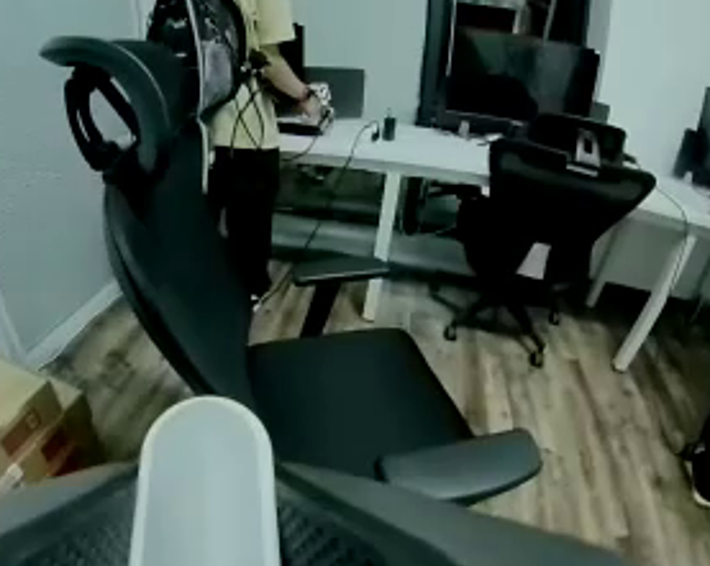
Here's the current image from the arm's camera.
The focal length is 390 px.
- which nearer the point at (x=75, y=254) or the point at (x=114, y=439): The point at (x=114, y=439)
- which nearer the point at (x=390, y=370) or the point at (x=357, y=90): The point at (x=390, y=370)
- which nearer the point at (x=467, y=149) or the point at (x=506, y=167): The point at (x=506, y=167)
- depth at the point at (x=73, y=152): 1.21 m
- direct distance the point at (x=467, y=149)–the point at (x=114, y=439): 1.73 m
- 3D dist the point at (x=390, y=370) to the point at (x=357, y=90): 1.37 m
